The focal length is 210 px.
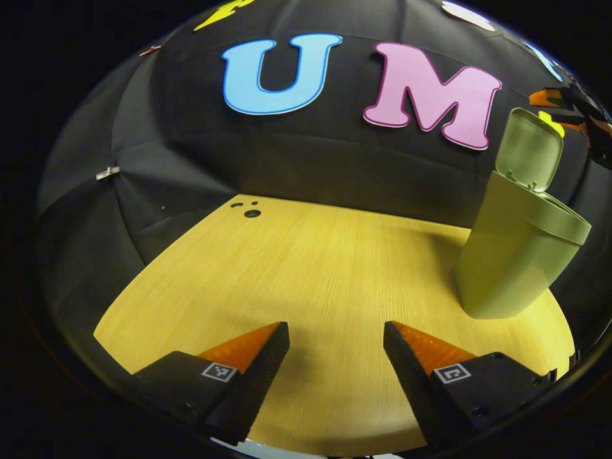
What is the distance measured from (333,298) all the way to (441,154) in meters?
0.497

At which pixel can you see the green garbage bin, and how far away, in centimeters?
(514,255), 19.3 centimeters

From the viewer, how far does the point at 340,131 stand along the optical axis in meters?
0.484

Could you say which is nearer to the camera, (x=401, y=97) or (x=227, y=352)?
(x=227, y=352)

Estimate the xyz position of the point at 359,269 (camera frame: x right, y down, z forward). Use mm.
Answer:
(114, 99, 433)

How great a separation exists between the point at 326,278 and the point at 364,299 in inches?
3.65

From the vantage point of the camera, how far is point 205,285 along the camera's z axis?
14.60 inches

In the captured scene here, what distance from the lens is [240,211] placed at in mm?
668

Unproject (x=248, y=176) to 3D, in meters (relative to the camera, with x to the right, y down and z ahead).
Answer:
(-0.207, -0.206, 0.685)

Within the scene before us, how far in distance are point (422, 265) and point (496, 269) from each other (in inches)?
8.31

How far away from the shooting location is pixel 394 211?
0.639 m

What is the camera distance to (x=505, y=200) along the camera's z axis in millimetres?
220

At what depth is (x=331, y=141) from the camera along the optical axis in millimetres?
512

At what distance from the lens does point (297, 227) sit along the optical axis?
1.914 ft

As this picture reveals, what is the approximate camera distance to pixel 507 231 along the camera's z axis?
0.211 metres

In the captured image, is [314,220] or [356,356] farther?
[314,220]

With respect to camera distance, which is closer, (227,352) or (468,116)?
(227,352)

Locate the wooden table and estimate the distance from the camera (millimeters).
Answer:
(314, 280), 401 millimeters

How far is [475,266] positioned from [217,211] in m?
0.752

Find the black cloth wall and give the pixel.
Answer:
(154,166)
